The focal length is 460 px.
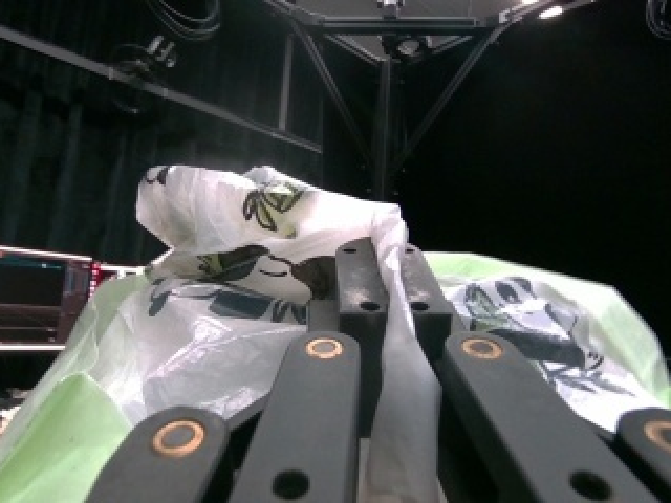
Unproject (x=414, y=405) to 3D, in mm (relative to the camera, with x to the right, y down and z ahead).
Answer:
(13, 25, 74)

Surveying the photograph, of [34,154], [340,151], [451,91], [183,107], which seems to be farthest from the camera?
[183,107]

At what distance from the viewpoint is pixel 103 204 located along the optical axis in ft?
6.306

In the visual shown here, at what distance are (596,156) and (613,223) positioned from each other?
7.12 inches

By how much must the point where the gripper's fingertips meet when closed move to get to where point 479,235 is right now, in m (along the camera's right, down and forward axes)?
(0.425, -0.055, 1.265)

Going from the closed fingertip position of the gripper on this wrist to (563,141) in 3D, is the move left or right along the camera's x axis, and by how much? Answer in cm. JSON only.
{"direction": "right", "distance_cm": 60.0}

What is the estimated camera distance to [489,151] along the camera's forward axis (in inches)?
54.46

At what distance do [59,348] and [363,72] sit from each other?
146.2cm

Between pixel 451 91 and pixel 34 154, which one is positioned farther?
pixel 34 154

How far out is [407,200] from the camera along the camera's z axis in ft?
5.269

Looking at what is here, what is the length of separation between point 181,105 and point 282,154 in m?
0.599

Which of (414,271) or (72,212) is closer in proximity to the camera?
(414,271)

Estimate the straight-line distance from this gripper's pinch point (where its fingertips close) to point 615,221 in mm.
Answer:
1190

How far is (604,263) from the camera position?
1.098 m

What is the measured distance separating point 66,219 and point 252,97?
44.49 inches

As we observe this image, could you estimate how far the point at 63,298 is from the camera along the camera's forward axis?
159.8 cm

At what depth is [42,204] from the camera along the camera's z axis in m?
1.774

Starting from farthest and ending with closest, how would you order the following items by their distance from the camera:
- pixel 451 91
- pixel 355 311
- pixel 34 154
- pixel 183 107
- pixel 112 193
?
1. pixel 183 107
2. pixel 112 193
3. pixel 34 154
4. pixel 451 91
5. pixel 355 311

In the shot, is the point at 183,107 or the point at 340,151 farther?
the point at 183,107

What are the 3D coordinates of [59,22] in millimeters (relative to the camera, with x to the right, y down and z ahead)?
(-1149, -957, 1870)

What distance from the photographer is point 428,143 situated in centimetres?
156.5

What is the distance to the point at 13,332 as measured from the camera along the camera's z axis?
58.69 inches

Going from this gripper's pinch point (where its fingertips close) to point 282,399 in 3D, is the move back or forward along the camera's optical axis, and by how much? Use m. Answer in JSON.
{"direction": "back", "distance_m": 0.052}

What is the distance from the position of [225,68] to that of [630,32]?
71.94 inches

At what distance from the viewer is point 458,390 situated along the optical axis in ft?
0.226

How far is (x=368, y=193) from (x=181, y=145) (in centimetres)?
105.2

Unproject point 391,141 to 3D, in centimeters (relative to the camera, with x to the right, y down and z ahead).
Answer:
(20.0, -39.8, 164.8)
